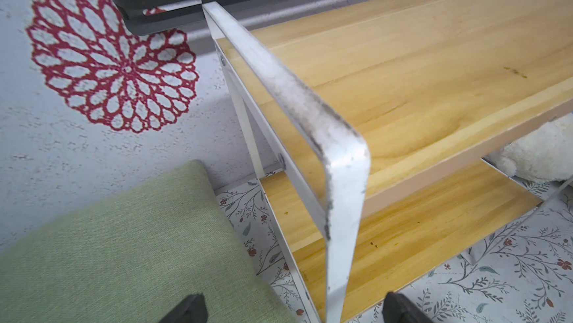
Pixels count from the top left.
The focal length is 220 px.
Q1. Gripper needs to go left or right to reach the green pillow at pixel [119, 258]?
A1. left

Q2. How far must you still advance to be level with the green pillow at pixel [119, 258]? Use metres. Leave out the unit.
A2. 0.140

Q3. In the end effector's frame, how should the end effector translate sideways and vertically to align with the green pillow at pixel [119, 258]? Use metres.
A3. left: 0.224, down: 0.116

